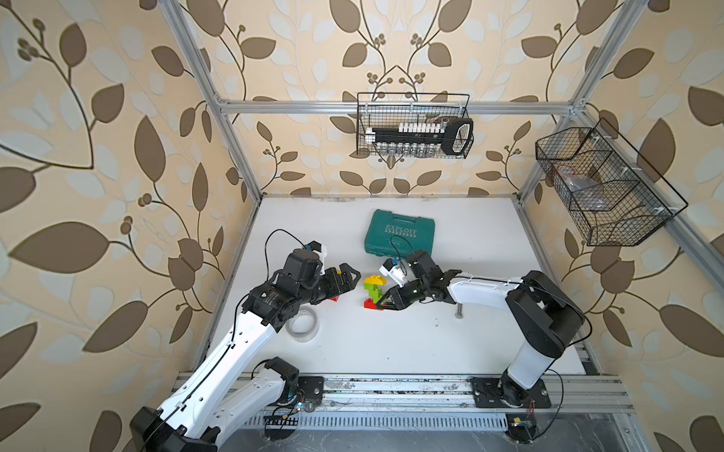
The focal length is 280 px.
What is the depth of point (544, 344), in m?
0.48
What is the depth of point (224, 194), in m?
1.00
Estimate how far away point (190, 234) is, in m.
0.83
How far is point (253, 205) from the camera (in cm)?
126.7
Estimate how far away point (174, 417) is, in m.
0.39
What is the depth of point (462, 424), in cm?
71.3
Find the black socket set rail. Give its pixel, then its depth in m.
(453, 135), 0.846 m
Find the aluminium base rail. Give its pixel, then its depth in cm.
(345, 394), 76.6 cm
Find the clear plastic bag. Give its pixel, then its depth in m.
(588, 193), 0.712 m
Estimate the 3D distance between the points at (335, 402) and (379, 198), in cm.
78.3
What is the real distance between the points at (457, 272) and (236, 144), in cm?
90.8
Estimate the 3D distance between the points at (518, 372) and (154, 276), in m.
0.91
